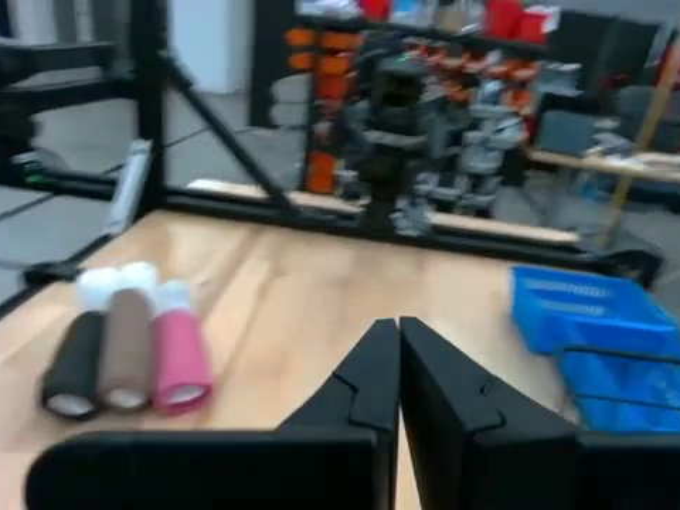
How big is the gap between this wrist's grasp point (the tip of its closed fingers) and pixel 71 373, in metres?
0.325

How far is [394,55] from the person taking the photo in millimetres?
548

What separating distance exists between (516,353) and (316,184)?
2.465 metres

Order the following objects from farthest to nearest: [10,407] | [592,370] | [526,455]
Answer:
[592,370] → [10,407] → [526,455]

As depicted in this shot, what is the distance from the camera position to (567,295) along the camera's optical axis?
56.5cm

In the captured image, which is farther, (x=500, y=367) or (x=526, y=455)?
(x=500, y=367)

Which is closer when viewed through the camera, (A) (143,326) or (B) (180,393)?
(B) (180,393)

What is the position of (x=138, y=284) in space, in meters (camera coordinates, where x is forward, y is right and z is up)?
(0.424, -0.186, -0.027)

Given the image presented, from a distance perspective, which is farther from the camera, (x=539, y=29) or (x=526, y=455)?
(x=539, y=29)

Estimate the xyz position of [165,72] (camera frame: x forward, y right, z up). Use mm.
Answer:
(653, -250, 260)

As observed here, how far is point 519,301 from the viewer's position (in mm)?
533

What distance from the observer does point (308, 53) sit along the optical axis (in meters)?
2.663

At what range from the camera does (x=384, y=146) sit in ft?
1.763

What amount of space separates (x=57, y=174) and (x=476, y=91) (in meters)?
1.894

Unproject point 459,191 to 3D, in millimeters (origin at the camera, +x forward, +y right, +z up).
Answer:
(2306, 612, 321)

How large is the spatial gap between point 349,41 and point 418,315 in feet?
7.679

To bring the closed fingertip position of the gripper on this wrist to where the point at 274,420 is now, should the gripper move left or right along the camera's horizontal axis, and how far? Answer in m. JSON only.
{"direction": "left", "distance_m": 0.066}

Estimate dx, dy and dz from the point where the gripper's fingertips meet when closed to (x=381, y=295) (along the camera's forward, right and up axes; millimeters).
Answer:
(465, 40, -32)

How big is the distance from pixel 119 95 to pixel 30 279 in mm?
482

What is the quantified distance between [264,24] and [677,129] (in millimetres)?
3213

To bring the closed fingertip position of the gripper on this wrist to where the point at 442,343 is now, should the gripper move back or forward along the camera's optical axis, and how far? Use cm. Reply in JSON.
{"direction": "back", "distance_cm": 2.2}

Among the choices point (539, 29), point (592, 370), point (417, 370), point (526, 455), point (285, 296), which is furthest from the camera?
point (539, 29)

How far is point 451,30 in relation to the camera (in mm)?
2066

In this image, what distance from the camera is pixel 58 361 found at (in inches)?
13.89

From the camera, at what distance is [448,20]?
2.101 m

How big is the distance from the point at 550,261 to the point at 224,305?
0.505 metres

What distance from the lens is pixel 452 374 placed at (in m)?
0.073
